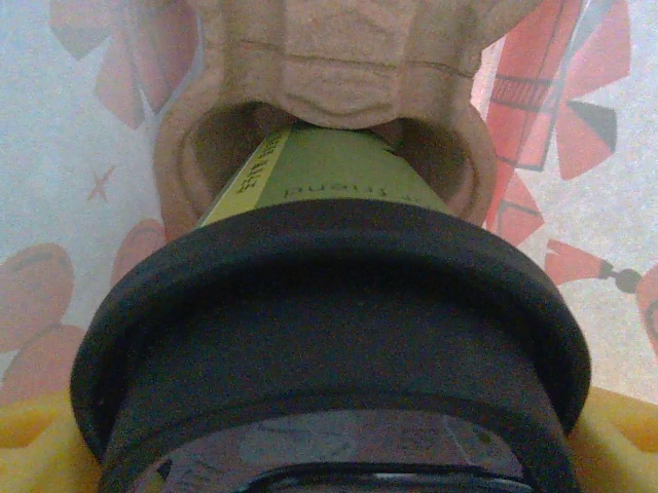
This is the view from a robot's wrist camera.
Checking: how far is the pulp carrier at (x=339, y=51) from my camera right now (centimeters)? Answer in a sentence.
The distance between the lens and the pulp carrier at (x=339, y=51) is 10.8 cm.
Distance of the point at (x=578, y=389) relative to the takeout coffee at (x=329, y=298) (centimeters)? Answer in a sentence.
Taking depth into account, the takeout coffee at (x=329, y=298) and the point at (x=578, y=389) are 4.8 cm apart.
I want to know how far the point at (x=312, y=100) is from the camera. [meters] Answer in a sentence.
The camera is separated from the point at (x=312, y=100) by 0.113 m.
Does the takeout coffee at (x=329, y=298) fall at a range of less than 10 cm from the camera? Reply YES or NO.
YES
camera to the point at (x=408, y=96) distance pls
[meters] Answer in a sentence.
Measured from the camera, the point at (x=408, y=96) is 0.114 m away.
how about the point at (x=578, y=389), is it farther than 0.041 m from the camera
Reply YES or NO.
YES
